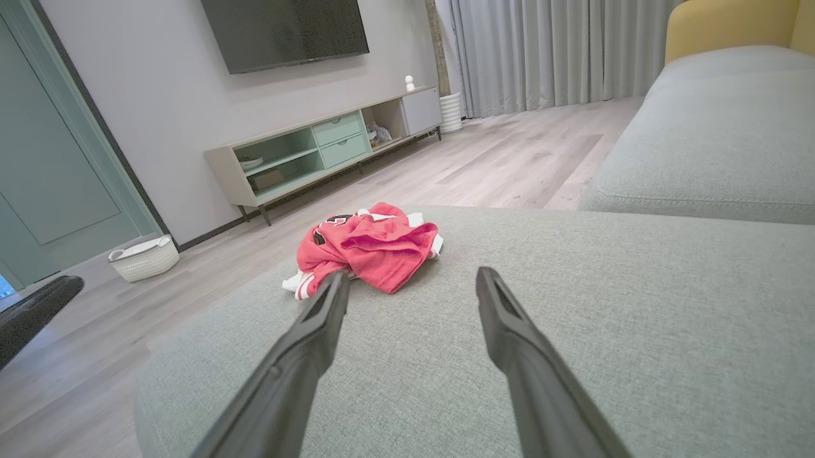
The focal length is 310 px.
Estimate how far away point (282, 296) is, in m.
0.39
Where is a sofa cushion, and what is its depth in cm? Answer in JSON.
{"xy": [711, 159], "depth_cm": 46.7}
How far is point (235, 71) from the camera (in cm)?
189.5
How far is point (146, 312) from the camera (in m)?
1.35
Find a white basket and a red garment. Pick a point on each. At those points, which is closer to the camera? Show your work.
White basket: at (145, 259), depth ≈ 164.0 cm
Red garment: at (377, 249), depth ≈ 33.2 cm
Compare the depths: 33.2 < 164.0
Answer: red garment
